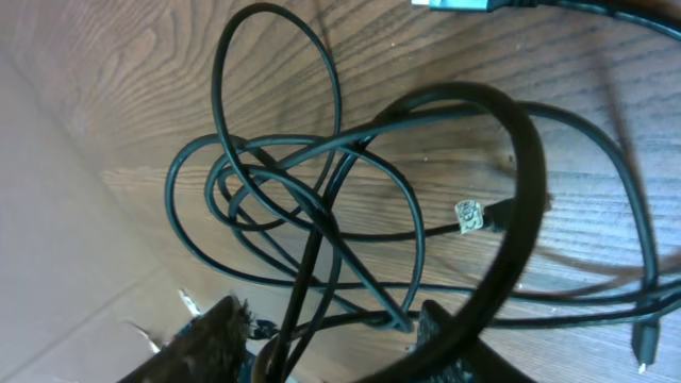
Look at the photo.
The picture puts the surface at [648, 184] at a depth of 12.6 cm.
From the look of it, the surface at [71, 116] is 53.6 cm from the camera.
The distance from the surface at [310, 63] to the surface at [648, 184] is 16.0 cm.
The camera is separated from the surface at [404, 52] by 15.5 cm.
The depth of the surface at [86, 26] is 33.1 cm.
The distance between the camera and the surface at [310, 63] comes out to 19.1 cm.
